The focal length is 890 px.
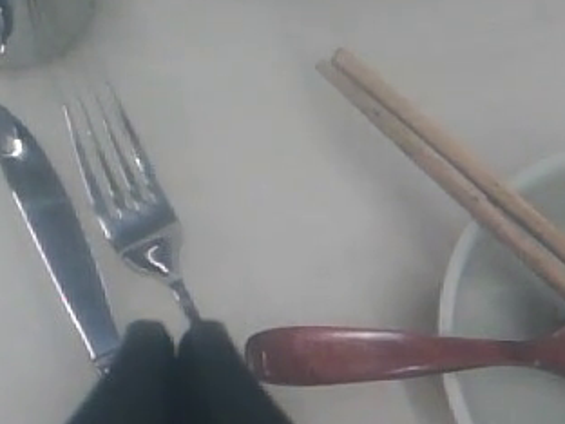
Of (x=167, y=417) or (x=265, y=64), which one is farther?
(x=265, y=64)

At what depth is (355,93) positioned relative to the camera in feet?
1.026

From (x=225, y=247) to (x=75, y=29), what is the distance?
0.098m

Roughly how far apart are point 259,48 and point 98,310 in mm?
122

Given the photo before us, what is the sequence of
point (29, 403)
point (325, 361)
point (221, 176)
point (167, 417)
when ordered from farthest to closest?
point (221, 176) > point (29, 403) > point (325, 361) > point (167, 417)

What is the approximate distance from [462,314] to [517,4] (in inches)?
5.76

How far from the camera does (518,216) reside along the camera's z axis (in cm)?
29.6

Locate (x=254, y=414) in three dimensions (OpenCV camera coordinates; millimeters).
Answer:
(-3, 20, 91)

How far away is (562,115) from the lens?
1.224ft

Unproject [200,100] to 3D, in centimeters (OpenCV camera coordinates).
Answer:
(-3.2, -4.3, 34.1)

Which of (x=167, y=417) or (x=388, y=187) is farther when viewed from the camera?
(x=388, y=187)

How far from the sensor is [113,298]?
0.312 metres

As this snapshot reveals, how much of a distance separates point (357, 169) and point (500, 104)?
6.7 cm

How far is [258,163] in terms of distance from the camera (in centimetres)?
33.9

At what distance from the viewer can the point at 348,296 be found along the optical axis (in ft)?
1.092

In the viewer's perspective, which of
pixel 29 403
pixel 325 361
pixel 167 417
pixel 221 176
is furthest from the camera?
pixel 221 176

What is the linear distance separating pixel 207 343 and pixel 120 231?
215 millimetres

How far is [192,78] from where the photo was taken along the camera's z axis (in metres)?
0.342

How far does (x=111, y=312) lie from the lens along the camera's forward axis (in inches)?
12.22

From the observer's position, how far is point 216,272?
324 millimetres

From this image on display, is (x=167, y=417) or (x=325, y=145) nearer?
(x=167, y=417)

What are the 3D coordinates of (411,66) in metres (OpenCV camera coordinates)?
(0.052, -0.059, 0.364)

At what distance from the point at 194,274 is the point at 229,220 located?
24mm
